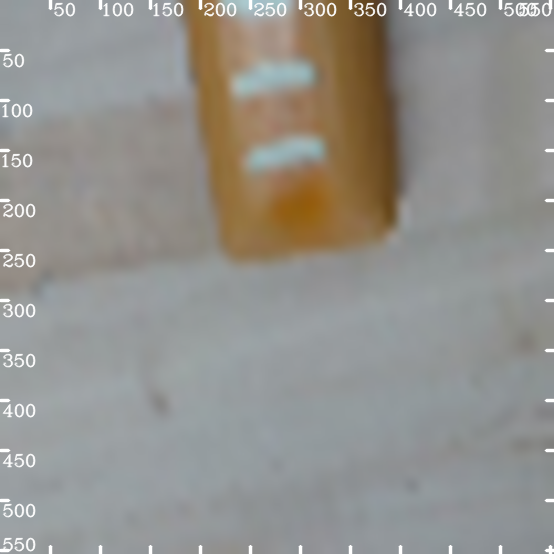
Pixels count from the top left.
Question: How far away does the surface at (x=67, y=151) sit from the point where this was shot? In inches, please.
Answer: 13 in

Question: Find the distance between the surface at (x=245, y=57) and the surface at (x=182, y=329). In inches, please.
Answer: 3 in

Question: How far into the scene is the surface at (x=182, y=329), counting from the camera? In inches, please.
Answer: 13 in

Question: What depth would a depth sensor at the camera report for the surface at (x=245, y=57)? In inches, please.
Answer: 12 in

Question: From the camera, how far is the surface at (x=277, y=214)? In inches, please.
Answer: 12 in

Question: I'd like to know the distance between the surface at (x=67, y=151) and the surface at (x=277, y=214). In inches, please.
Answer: 2 in

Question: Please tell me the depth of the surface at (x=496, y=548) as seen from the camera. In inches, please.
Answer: 14 in

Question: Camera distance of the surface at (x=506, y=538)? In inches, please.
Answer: 14 in

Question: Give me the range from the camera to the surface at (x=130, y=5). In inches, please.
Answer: 12 in

